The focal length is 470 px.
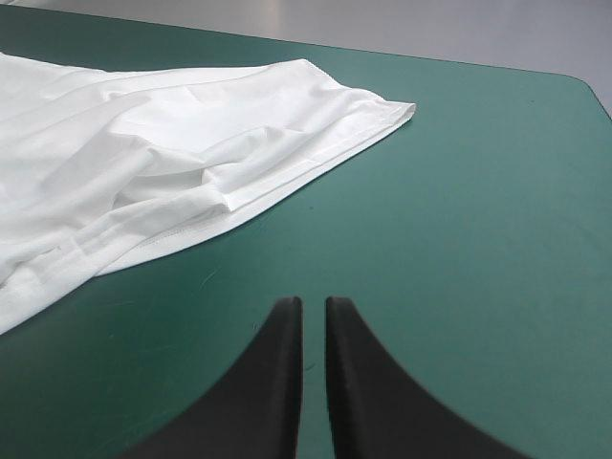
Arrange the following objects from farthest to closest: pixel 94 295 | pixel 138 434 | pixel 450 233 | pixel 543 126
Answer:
pixel 543 126, pixel 450 233, pixel 94 295, pixel 138 434

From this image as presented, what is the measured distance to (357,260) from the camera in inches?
14.47

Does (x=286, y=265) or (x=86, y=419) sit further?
(x=286, y=265)

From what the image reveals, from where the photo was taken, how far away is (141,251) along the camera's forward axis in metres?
0.354

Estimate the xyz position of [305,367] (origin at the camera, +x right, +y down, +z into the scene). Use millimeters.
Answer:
(0, 100, 294)

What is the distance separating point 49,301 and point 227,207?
14.3cm

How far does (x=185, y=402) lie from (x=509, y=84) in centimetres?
58.6

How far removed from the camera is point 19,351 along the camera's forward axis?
0.288 metres

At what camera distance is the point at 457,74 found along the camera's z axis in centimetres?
66.7

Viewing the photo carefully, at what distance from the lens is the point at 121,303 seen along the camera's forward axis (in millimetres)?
320

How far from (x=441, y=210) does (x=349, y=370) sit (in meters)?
0.359

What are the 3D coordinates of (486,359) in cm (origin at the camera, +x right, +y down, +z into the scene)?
(11.7, 9.8, 30.8)

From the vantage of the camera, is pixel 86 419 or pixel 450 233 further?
pixel 450 233

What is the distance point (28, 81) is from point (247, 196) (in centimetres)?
29.5

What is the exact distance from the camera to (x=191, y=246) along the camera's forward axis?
14.36 inches

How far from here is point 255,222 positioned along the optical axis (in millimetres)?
394

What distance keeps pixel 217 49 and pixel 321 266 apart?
0.441 metres

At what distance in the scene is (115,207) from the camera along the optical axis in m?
0.391

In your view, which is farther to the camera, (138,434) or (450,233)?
(450,233)

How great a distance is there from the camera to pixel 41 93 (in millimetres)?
507

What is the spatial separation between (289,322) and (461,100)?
1.840ft

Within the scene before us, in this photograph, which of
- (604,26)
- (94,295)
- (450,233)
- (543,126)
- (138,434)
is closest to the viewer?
(138,434)

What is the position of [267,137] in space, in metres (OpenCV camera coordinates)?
(-0.037, -0.069, 0.463)
